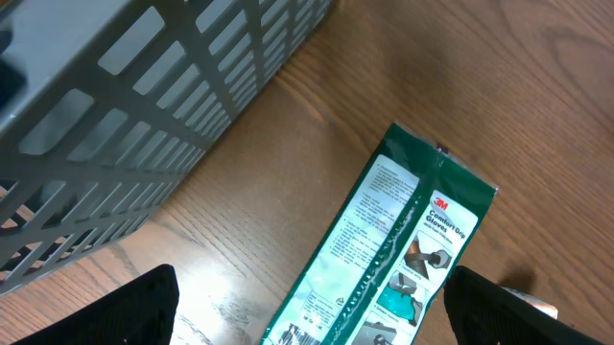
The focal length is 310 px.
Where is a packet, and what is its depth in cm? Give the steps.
Location: (408, 219)
Opposite edges: (327, 232), (434, 296)
Size in the image = √((434 - 327)² + (296 - 232)²) = 125 px
Real size ≈ 12.9 cm
Depth = focal length · real size / size in the image = 310 · 12.9 / 125 = 32.0 cm
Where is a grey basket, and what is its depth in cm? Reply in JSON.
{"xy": [111, 126], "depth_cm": 12.7}
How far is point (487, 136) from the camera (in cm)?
35.4
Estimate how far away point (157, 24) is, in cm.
10.7
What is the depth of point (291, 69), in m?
0.35
